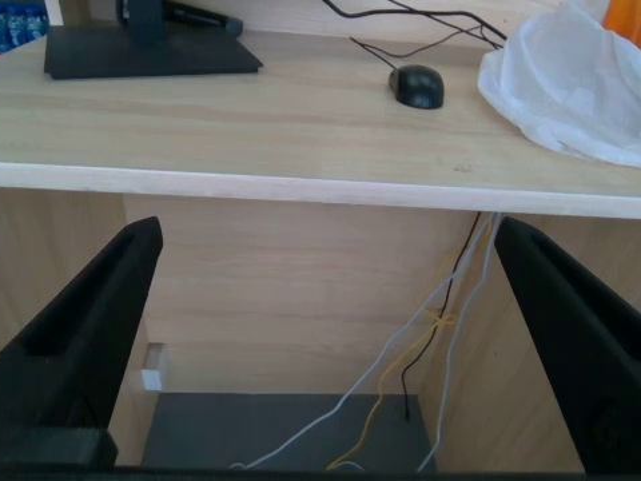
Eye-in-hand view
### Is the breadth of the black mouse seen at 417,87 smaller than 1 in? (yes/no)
no

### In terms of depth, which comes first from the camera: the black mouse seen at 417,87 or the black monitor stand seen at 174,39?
black mouse

